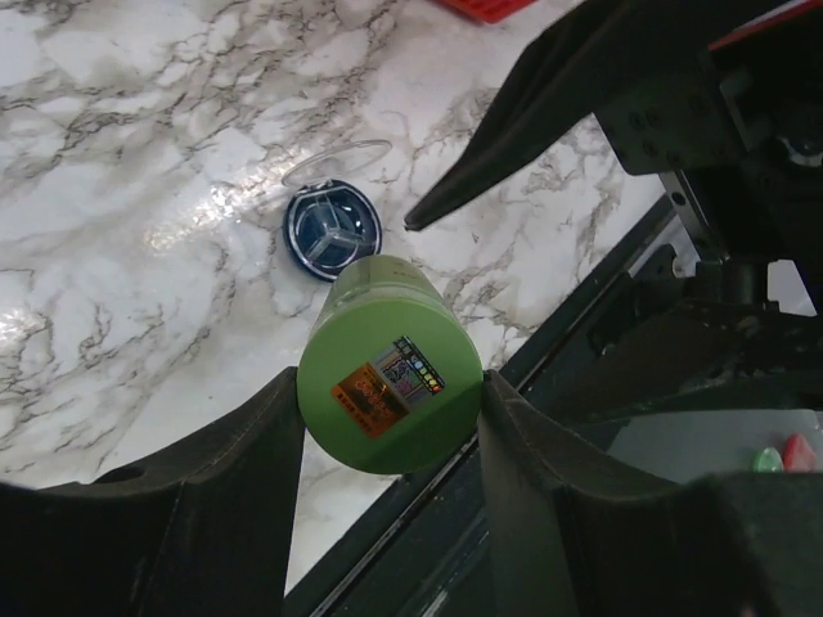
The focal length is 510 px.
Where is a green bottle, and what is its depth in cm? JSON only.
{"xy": [387, 328], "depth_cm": 12.6}
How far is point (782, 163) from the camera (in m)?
0.15
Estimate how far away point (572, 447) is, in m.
0.09
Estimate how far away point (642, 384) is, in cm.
17.0
